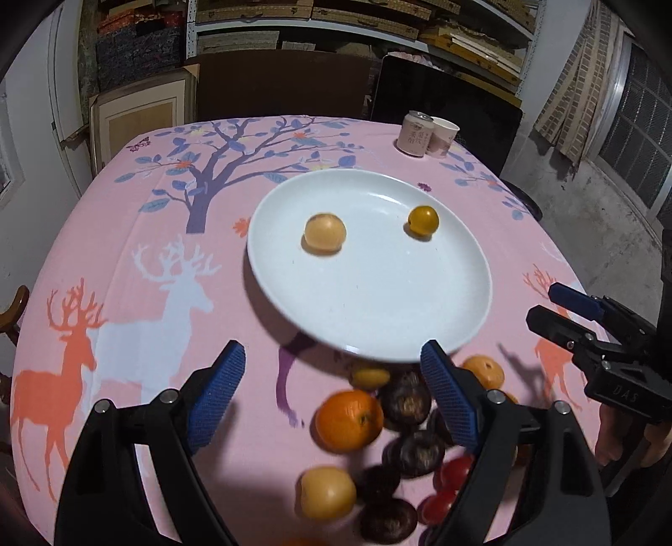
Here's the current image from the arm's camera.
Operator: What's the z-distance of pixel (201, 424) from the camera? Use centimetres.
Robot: roughly 7.0 centimeters
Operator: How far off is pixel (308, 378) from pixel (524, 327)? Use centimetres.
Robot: roughly 26.5 centimeters
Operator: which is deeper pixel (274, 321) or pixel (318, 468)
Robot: pixel (274, 321)
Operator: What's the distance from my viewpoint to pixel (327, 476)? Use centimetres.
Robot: roughly 12.0 centimeters
